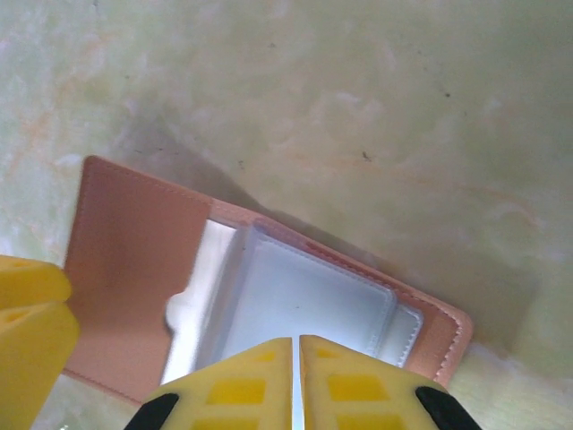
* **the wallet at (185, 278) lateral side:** left
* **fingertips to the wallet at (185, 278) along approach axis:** 5.5 centimetres
